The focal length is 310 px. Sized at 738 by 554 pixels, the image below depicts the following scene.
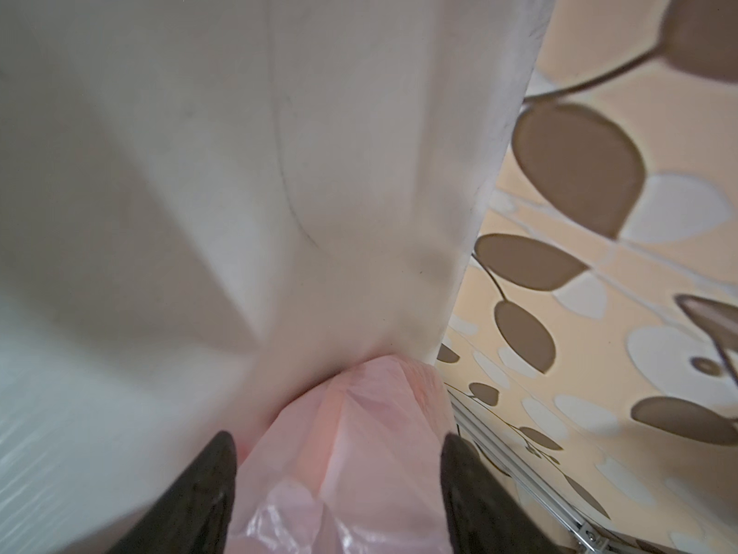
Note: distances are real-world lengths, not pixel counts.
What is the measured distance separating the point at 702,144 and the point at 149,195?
241mm

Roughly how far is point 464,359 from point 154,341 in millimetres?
550

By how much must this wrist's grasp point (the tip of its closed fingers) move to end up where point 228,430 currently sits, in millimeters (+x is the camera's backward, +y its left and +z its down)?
(-41, 55, 15)

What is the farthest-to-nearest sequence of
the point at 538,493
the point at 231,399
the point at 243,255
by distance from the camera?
the point at 538,493 > the point at 231,399 > the point at 243,255

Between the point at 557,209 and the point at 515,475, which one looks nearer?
the point at 557,209

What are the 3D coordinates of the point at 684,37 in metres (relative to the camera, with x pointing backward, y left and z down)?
(-0.149, -0.138, -0.099)

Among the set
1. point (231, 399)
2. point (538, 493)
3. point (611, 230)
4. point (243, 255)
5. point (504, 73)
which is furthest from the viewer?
point (538, 493)

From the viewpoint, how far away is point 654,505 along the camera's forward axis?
0.431 meters

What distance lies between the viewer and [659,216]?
0.204m

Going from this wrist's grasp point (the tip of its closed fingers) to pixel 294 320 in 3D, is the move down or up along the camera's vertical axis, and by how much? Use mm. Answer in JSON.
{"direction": "up", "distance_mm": 34}

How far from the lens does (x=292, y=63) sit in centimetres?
6.5

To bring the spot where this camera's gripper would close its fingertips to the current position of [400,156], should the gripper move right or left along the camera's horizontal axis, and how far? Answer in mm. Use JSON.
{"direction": "right", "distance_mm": 21}

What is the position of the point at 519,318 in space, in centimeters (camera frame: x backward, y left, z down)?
(-37.0, -16.9, 4.4)

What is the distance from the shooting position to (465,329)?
486 mm

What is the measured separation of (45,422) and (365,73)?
0.113 m

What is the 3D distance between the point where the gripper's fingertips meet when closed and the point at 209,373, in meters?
0.050

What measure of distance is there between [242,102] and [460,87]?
92 mm

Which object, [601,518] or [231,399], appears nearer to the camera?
[231,399]

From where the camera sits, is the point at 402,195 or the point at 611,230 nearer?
the point at 402,195

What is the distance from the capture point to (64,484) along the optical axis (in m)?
0.080

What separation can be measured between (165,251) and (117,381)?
3.8 cm

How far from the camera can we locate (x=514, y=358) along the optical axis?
44.0 cm

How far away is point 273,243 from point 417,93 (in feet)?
0.217

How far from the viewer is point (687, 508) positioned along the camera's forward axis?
383 mm

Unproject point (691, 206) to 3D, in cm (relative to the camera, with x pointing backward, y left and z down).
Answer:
(-18.9, -17.9, -3.7)

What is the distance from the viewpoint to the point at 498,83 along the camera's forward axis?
0.469 ft

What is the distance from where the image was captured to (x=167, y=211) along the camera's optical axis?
6.1 centimetres
